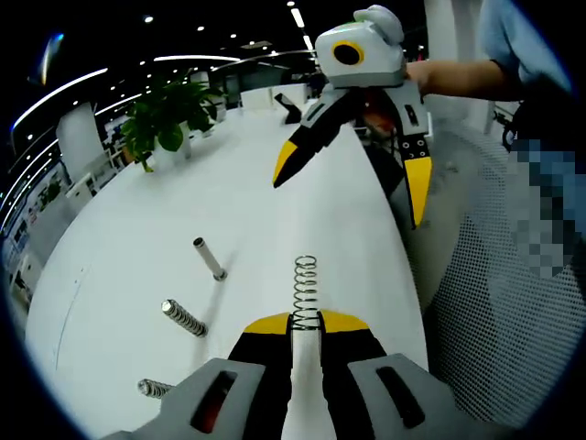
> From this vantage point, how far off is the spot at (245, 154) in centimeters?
48.8 cm
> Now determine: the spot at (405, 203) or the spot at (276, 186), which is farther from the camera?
The spot at (405, 203)
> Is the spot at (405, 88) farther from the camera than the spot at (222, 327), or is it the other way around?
The spot at (222, 327)
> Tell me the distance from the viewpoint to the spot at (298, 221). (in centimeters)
26.9 cm
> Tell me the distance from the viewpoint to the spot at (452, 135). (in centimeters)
17.6 cm
